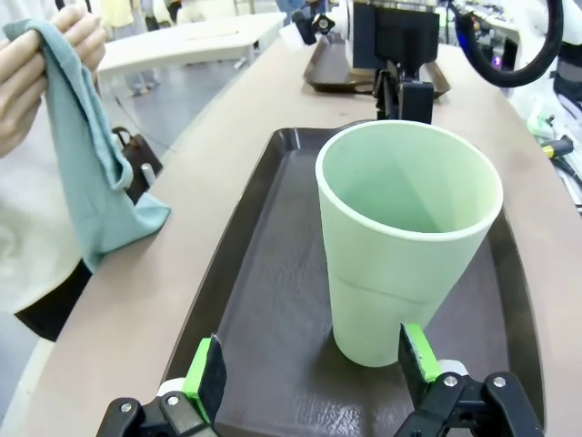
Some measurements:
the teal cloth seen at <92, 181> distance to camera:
26.6 centimetres
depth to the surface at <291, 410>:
21.5 centimetres
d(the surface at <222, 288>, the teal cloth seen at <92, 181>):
16.1 centimetres
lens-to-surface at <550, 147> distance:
62.8 centimetres
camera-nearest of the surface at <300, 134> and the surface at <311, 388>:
The surface at <311, 388>
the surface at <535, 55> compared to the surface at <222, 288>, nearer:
The surface at <222, 288>
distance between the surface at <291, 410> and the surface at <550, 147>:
83.6 centimetres
